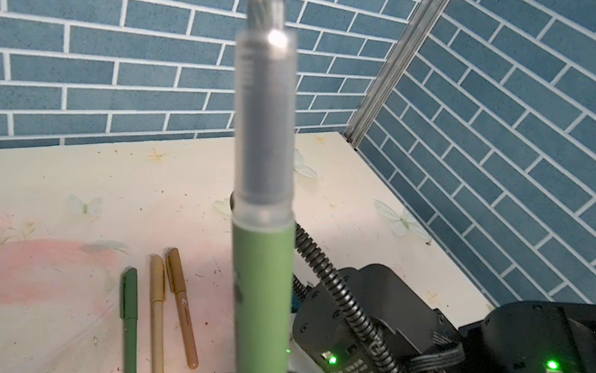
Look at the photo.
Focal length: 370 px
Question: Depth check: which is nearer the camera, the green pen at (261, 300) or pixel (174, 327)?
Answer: green pen at (261, 300)

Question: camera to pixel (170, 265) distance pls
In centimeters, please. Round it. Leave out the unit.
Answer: 45

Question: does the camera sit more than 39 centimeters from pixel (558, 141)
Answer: yes

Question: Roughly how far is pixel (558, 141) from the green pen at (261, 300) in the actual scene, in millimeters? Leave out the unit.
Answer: 729

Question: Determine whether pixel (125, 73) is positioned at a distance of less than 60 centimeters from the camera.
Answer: yes

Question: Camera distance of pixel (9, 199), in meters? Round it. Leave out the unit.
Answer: 0.42

